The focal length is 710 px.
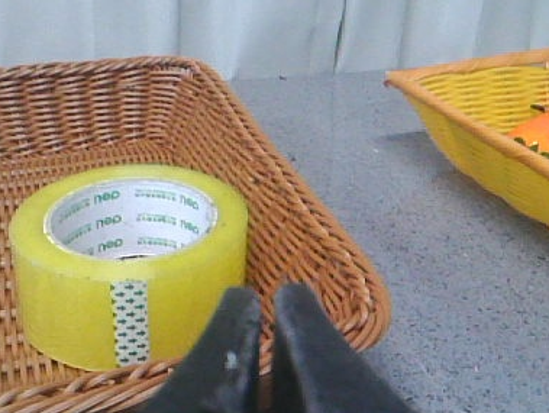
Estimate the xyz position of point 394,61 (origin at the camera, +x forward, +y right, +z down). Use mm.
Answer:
(754, 128, -154)

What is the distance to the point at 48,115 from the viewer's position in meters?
0.506

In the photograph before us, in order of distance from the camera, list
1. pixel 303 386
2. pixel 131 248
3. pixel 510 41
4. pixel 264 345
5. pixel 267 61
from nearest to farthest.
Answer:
pixel 303 386
pixel 264 345
pixel 131 248
pixel 267 61
pixel 510 41

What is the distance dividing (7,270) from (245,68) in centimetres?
37.3

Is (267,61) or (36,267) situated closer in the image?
(36,267)

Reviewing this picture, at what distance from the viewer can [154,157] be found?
0.505 metres

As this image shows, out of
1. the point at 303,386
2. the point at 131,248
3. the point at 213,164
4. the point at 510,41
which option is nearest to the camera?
the point at 303,386

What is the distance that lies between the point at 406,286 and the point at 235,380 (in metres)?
0.342

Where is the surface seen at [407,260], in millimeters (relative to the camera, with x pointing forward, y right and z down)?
(436, 81, 32)

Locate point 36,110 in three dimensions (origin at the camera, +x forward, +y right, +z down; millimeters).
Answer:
(503, -169, -68)

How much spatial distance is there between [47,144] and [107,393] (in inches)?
12.13

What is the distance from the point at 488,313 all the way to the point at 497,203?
129mm

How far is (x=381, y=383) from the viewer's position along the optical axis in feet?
0.272

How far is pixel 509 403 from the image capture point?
33.9 cm

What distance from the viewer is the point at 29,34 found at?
0.624 meters

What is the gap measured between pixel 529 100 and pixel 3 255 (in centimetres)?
41.4

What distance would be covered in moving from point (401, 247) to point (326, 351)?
1.199ft

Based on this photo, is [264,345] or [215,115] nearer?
[264,345]

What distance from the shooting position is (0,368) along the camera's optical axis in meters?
0.321

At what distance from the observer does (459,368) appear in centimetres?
35.7

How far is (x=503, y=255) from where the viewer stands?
44.3cm

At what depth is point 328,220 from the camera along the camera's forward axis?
0.343 m

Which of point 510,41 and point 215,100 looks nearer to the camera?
point 215,100
